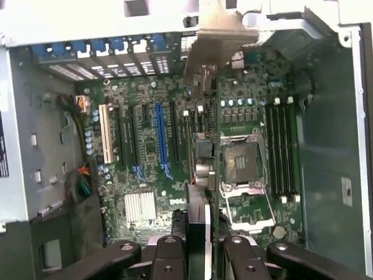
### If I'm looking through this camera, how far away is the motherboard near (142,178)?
Close to 375 mm.

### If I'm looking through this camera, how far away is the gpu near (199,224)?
Close to 121 mm.

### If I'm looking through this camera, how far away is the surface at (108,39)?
Close to 262 mm.

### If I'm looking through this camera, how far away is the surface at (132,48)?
Close to 273 mm.

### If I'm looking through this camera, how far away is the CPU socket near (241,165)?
Close to 387 mm.

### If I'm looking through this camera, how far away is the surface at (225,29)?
Close to 102 mm.

